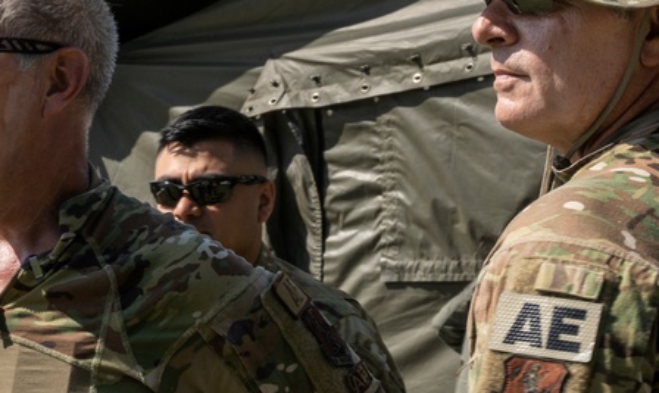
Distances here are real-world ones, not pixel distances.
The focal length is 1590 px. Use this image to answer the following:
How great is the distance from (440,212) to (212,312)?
11.9 feet

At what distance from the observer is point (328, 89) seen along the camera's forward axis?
601 centimetres

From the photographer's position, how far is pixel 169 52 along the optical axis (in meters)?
6.32

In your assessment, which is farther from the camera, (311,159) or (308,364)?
(311,159)

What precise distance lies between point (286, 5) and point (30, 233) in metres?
3.77

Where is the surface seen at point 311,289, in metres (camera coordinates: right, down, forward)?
(-0.05, 0.23, 4.03)

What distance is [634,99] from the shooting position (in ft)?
7.01

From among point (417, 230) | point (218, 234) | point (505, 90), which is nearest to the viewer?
point (505, 90)

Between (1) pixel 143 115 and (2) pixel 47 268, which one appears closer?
(2) pixel 47 268

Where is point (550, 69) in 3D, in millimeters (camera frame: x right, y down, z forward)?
(289, -166, 2125)

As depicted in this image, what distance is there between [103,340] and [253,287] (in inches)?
9.5

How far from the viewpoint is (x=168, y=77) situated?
632 centimetres

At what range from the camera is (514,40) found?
215cm

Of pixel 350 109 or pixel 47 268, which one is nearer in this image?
pixel 47 268

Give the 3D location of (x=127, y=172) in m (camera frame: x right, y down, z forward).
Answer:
(-0.82, -0.10, 6.41)

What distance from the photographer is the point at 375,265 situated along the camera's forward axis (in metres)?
6.05

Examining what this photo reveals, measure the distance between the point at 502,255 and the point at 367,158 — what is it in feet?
13.4

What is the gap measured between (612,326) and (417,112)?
13.5ft

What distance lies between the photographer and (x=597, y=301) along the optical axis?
1.86 metres

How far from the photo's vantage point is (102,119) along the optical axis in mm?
6443

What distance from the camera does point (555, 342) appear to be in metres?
1.85

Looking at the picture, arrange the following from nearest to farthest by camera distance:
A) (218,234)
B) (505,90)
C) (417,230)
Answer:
(505,90) < (218,234) < (417,230)

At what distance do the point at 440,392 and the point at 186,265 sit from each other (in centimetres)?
382
